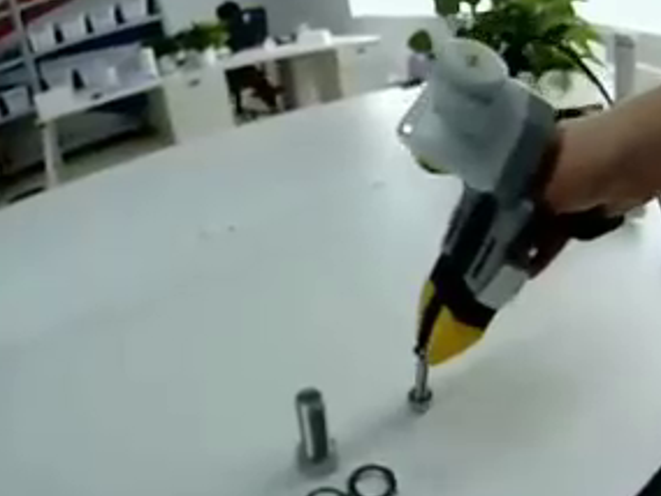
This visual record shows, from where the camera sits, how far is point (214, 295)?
0.544 metres

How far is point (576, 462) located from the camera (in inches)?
11.91

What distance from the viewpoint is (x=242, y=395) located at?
0.401m

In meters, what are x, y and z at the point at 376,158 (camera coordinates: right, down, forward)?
(0.087, -0.162, 0.885)

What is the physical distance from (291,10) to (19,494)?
17.157 feet

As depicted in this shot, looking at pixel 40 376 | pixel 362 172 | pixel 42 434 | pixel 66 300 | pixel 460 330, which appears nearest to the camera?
pixel 460 330

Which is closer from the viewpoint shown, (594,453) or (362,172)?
(594,453)

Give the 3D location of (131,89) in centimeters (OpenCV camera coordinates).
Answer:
(-118.6, -101.7, 276.0)

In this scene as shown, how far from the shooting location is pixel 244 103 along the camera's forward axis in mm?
3982

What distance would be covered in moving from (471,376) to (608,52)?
105.6cm

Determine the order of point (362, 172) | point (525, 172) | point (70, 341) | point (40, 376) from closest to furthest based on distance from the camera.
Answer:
point (525, 172), point (40, 376), point (70, 341), point (362, 172)

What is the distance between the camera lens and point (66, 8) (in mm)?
4275

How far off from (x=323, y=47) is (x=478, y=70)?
3.304m

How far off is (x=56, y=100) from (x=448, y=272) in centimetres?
290.0

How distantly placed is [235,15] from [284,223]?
3494 mm

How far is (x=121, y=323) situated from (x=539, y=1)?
97.1 cm

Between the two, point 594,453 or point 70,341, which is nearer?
point 594,453

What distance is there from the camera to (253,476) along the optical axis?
1.065 ft

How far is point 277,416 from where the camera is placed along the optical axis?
1.233 ft

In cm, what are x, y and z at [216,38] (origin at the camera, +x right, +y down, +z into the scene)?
(-74.1, -150.8, 320.7)

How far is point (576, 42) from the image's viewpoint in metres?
0.874

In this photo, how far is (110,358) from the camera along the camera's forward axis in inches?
18.07

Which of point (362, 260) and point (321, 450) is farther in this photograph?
point (362, 260)
